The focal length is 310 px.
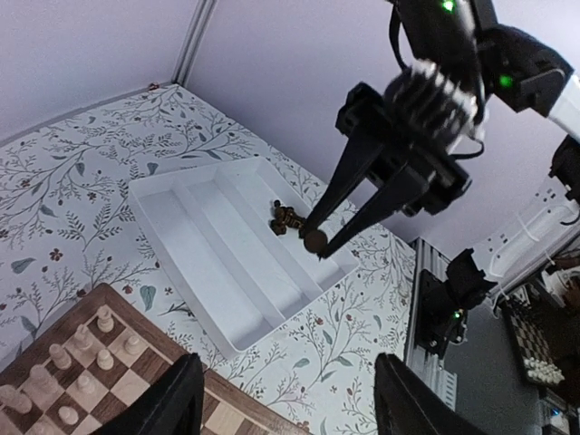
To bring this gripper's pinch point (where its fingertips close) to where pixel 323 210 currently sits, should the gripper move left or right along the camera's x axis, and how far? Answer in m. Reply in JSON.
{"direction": "right", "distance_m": 0.022}

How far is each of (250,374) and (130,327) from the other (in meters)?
0.142

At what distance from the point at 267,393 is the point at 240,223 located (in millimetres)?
250

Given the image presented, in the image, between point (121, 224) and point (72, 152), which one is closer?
point (121, 224)

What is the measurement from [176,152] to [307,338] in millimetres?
374

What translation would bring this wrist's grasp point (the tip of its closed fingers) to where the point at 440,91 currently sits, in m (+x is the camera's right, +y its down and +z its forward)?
(0.060, -0.100, 0.012)

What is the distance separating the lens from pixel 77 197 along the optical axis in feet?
1.171

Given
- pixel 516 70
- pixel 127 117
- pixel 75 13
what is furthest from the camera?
pixel 127 117

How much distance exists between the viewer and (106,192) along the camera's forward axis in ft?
1.274

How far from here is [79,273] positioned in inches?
11.64

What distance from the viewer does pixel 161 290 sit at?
0.338 m

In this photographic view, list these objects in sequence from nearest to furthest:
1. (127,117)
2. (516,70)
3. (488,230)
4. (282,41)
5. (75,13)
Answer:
(516,70) < (75,13) < (127,117) < (282,41) < (488,230)

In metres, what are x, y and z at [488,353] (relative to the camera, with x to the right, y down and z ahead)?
(0.441, 0.308, 0.532)

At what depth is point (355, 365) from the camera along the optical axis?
0.387m

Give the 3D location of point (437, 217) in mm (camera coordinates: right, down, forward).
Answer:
(355, 10, 676)

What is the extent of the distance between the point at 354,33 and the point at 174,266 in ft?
1.767

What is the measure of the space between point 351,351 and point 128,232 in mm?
344

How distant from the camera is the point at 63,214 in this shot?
330 mm

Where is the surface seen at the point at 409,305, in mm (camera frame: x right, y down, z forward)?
(224, 170, 524)

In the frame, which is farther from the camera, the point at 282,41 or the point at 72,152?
the point at 282,41

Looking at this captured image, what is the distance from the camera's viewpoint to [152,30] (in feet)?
1.742

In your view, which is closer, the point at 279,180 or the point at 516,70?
the point at 516,70

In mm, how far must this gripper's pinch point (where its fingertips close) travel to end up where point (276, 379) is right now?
273

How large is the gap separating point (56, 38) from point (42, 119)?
0.488 ft

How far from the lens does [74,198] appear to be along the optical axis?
353 millimetres

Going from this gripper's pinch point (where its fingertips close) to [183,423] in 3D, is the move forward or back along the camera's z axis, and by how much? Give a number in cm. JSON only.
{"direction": "back", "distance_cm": 1.8}

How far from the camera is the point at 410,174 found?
174 millimetres
